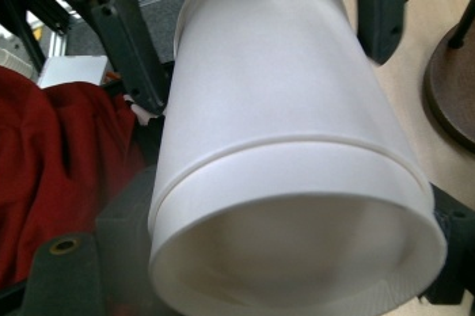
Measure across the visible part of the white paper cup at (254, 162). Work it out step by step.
True size: about 5.3 cm
Opposite edges: (159, 162), (414, 162)
Apparent size = 414 - 159 = 255 px
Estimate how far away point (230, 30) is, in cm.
7.7
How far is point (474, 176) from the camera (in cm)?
17.1
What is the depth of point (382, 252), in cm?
7.1
